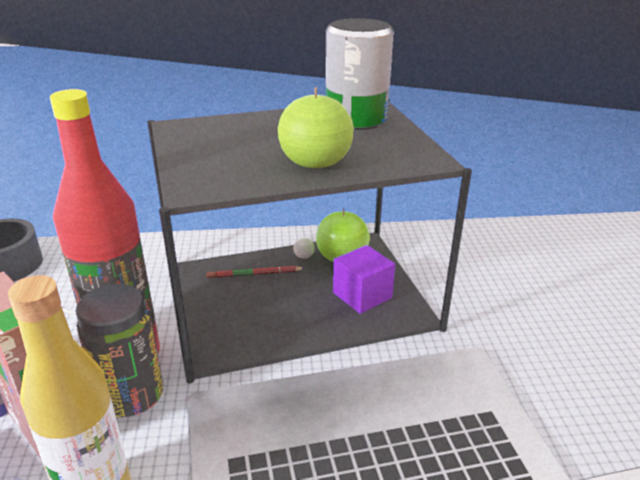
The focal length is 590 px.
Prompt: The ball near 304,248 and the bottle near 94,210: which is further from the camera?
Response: The ball

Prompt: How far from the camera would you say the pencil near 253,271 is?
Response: 79.2 centimeters

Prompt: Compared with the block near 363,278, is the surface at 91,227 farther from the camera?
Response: Nope

